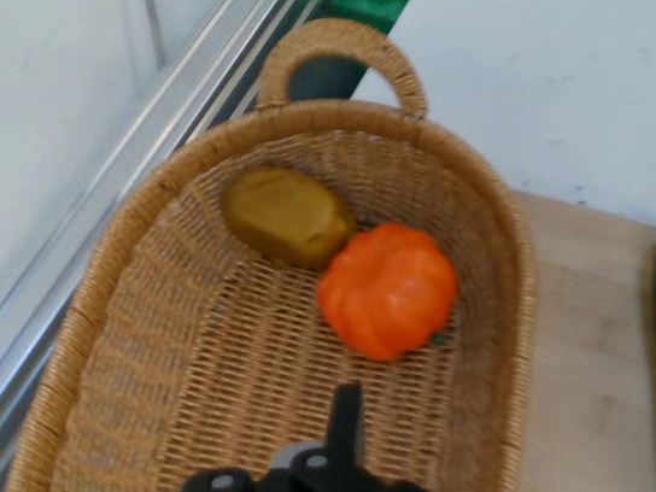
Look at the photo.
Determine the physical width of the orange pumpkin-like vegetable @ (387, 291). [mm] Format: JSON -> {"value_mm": 77}
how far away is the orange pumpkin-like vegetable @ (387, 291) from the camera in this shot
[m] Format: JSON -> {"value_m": 0.399}
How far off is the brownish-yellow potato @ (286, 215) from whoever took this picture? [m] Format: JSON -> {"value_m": 0.439}
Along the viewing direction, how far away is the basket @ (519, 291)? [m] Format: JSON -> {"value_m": 0.385}
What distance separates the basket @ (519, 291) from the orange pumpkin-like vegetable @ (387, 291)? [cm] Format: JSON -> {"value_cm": 7.1}
